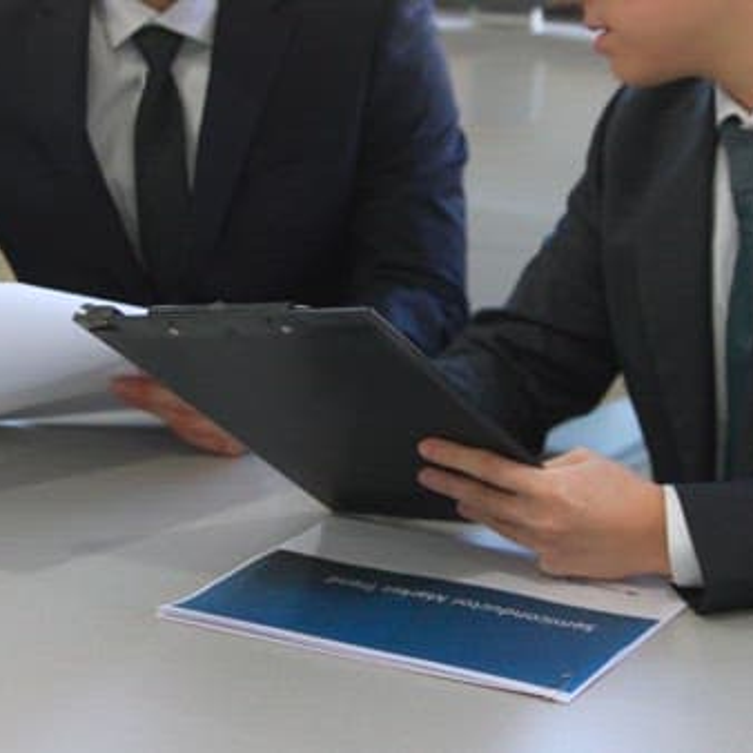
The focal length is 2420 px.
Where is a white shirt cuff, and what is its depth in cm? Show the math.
Pixel: (680, 544)
Edge pixels: (667, 484), (689, 587)
Apparent size = √((689 − 667)² + (587 − 484)²) = 105 px
Real size ≈ 7.2 cm
Depth = focal length × real size ÷ apparent size = 2420 × 7.2 ÷ 105 = 165.9 cm
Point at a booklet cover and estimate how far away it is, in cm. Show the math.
Pixel: (433, 607)
Edge pixels: (165, 607), (678, 611)
Apparent size = √((678 − 165)² + (611 − 607)²) = 513 px
Real size ≈ 34.8 cm
Depth = focal length × real size ÷ apparent size = 2420 × 34.8 ÷ 513 = 164.2 cm
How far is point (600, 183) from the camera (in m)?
2.04
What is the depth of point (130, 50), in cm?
218.5
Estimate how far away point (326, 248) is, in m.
2.28
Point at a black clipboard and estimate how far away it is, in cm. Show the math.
Pixel: (313, 393)
Edge pixels: (85, 308), (535, 460)
Apparent size = √((535 − 85)² + (460 − 308)²) = 475 px
Real size ≈ 32.7 cm
Depth = focal length × real size ÷ apparent size = 2420 × 32.7 ÷ 475 = 166.6 cm
